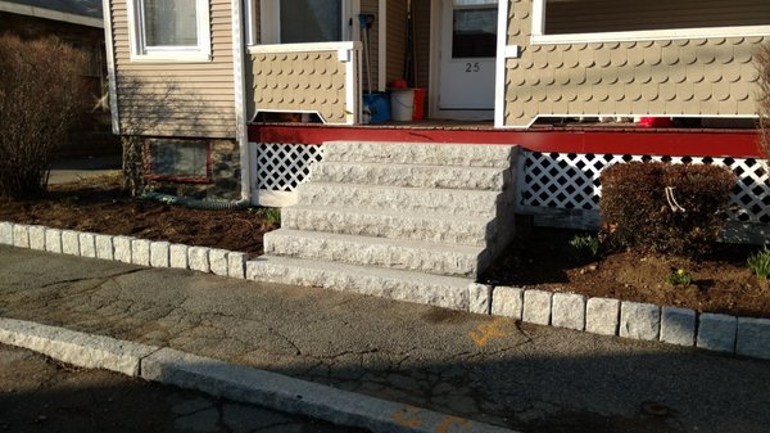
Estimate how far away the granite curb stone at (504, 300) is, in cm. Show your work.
Edge pixels: (506, 286), (506, 317)
True size ≈ 21.7 cm
Size in the image = 317 - 286 = 31 px
Focal length ≈ 630 px
Depth = focal length * true size / size in the image = 630 * 21.7 / 31 = 441.0 cm
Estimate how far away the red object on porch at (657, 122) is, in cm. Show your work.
Edge pixels: (637, 122), (672, 122)
True size ≈ 39.6 cm
Size in the image = 672 - 637 = 35 px
Depth = focal length * true size / size in the image = 630 * 39.6 / 35 = 712.8 cm
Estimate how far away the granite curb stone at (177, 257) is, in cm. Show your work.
Edge pixels: (178, 244), (178, 268)
True size ≈ 22.2 cm
Size in the image = 268 - 244 = 24 px
Depth = focal length * true size / size in the image = 630 * 22.2 / 24 = 582.8 cm
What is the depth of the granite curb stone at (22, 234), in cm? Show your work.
Edge pixels: (20, 224), (21, 247)
True size ≈ 24.1 cm
Size in the image = sqrt((21 - 20)^2 + (247 - 224)^2) = 23 px
Depth = focal length * true size / size in the image = 630 * 24.1 / 23 = 660.1 cm
